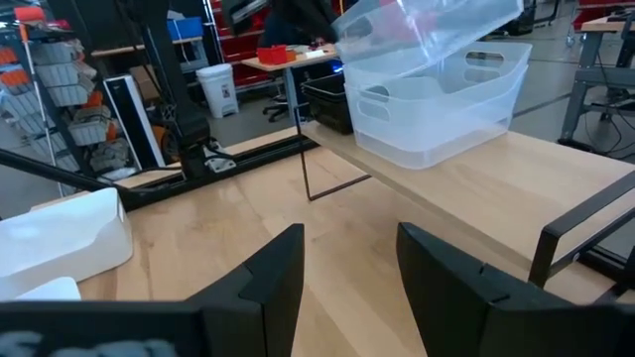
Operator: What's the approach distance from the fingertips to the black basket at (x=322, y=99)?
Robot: 0.376 m
